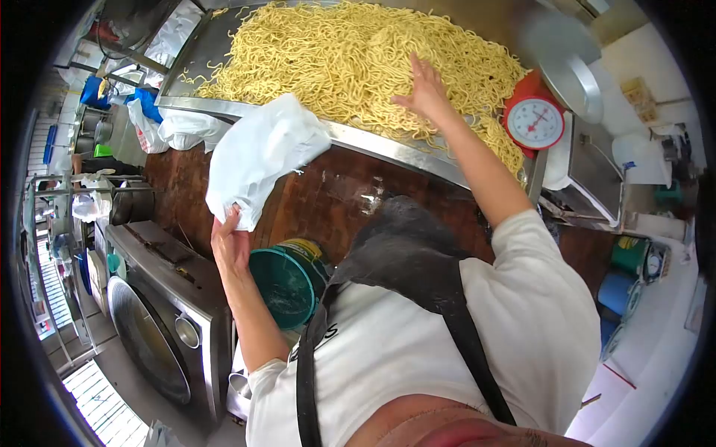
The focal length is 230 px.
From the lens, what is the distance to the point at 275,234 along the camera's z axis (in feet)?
5.088

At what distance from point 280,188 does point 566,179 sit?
1.636 metres

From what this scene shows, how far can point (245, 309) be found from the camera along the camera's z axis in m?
0.372

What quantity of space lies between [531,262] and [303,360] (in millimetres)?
285

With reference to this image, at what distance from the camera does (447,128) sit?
365 mm

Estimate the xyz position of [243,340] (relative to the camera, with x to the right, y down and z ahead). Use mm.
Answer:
(-238, 226, 370)

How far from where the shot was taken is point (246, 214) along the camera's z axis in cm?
39.4

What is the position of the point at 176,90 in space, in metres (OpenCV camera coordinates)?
(-0.872, -0.633, 0.658)

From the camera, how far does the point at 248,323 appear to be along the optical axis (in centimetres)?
36.8

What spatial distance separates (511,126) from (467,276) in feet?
2.051

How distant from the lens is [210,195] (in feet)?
1.325

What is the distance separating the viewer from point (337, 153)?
1.413m

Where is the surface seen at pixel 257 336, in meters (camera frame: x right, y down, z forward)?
(-0.203, 0.211, 0.370)

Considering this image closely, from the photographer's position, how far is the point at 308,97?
63.0 centimetres

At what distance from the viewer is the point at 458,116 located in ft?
1.194
